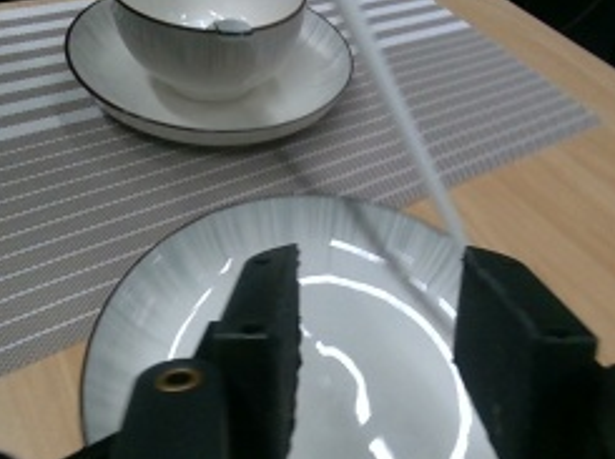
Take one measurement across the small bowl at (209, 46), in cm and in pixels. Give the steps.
Physical size ≈ 9.6 cm
Opposite edges: (121, 33), (297, 33)
Apparent size = 297 − 121 = 176 px
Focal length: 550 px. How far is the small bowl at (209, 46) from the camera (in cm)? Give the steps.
Distance = focal length × physical size ÷ apparent size = 550 × 9.6 ÷ 176 = 30.0 cm
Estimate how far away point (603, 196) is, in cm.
35.8
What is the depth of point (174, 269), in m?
0.23
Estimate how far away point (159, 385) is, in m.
0.07
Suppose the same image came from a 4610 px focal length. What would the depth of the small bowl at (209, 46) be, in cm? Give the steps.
Distance = focal length × physical size ÷ apparent size = 4610 × 9.6 ÷ 176 = 251.5 cm
